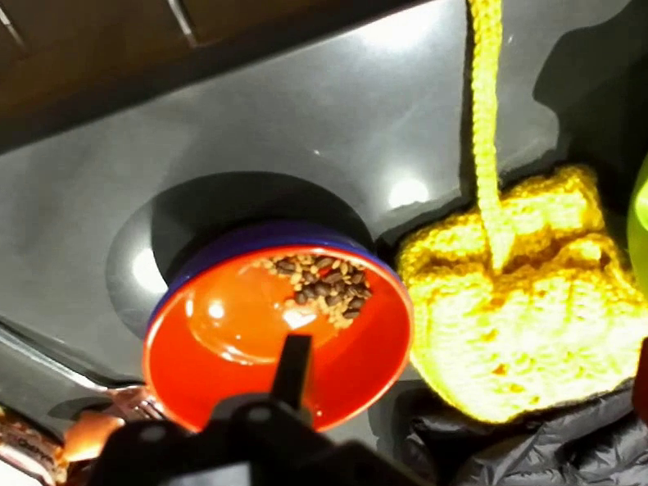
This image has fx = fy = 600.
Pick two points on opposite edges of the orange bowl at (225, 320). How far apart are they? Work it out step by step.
Physical span: about 13.0 cm
Opposite edges: (149, 327), (411, 325)
Apparent span = sqrt((411 - 149)^2 + (327 - 325)^2) = 262 px
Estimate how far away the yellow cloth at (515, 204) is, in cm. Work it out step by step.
Physical span: about 11.0 cm
Opposite edges: (398, 258), (590, 171)
Apparent span = sqrt((590 - 398)^2 + (258 - 171)^2) = 211 px
Distance = focal length * physical span / apparent span = 600 * 11.0 / 211 = 31.3 cm
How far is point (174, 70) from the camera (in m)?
0.261
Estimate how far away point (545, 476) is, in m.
0.494
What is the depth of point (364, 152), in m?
0.298
